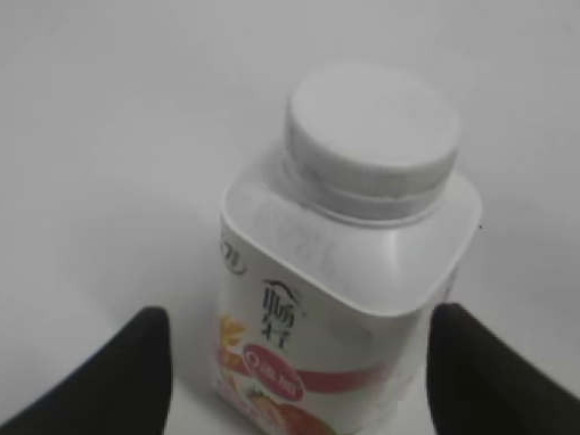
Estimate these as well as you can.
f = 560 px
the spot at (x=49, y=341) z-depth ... 0.241m
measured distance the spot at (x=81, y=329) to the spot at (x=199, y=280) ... 0.055m
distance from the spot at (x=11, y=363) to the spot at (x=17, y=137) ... 0.133m
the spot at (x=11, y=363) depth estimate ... 0.234m
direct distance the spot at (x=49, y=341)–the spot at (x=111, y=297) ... 0.030m
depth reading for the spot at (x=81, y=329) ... 0.246m
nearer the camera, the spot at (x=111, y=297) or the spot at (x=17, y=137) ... the spot at (x=111, y=297)
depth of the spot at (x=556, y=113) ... 0.366m
